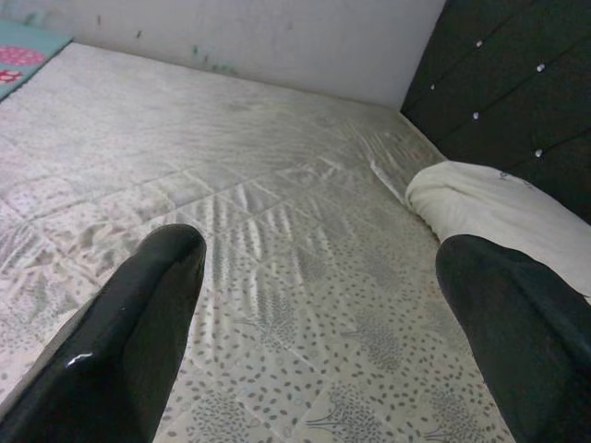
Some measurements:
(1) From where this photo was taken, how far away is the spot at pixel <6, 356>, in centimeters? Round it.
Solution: 42 cm.
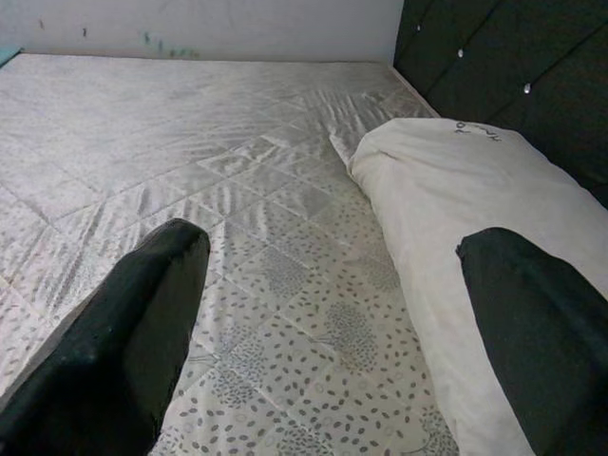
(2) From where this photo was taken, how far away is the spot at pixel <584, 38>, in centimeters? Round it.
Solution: 65 cm.
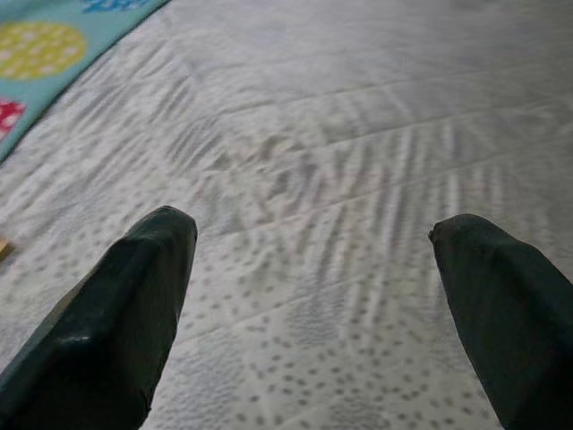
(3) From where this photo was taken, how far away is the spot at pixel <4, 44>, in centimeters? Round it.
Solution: 54 cm.
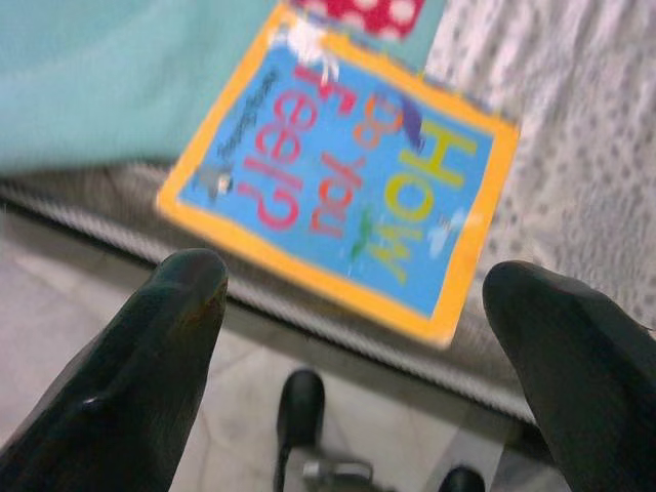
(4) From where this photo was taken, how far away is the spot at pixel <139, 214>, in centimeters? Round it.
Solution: 28 cm.
